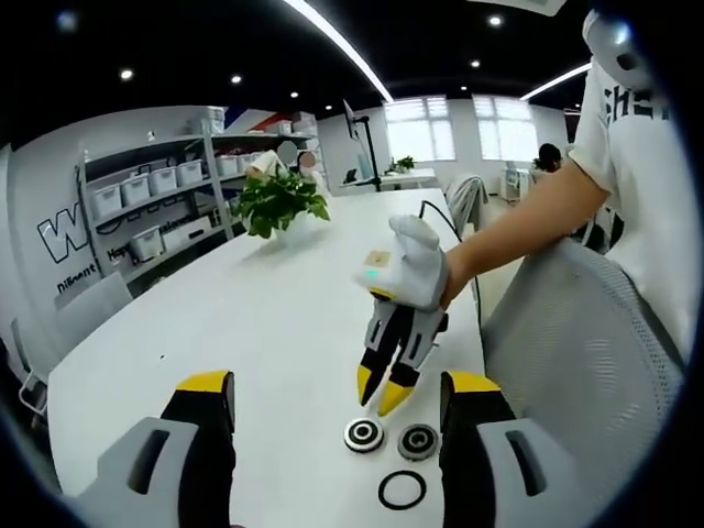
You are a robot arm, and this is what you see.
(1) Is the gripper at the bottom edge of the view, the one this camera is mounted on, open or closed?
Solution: It is open.
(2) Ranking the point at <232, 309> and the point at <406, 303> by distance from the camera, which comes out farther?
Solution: Of the point at <232, 309> and the point at <406, 303>, the camera is farther from the point at <232, 309>.
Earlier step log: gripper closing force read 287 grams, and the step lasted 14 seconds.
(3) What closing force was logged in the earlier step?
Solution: 287 grams
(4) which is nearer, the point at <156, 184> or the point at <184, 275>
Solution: Of the point at <156, 184> and the point at <184, 275>, the shallower in depth is the point at <184, 275>.
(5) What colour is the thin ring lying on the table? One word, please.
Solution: Black
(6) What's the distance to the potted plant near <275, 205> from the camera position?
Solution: The potted plant near <275, 205> has a depth from the camera of 78.8 cm.
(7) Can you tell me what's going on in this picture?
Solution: A person reaches over a long table with a hand-held gripper towards two small round metal parts and a black ring, in a room with shelves of bins and leafy plants.
